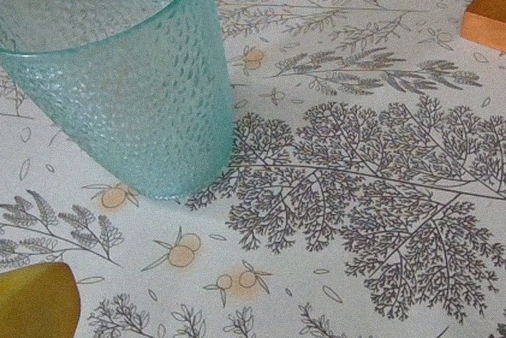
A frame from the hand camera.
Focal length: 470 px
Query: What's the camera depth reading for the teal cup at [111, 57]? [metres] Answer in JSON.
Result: {"answer_m": 0.134}
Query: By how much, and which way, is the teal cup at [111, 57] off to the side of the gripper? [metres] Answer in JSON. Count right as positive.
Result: {"right_m": -0.056}
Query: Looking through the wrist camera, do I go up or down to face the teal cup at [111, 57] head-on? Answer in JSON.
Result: {"answer": "up"}
